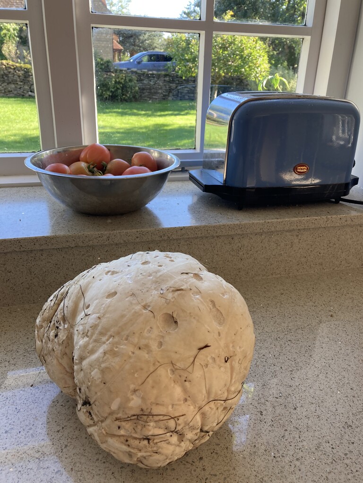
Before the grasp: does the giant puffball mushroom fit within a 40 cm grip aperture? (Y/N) Y
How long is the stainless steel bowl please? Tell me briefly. Approximately 22.6 cm.
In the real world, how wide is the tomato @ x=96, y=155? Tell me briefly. My estimate is 5.0 cm.
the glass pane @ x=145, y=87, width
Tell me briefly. About 20.4 cm across.
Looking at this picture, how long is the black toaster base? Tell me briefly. close to 27.4 cm
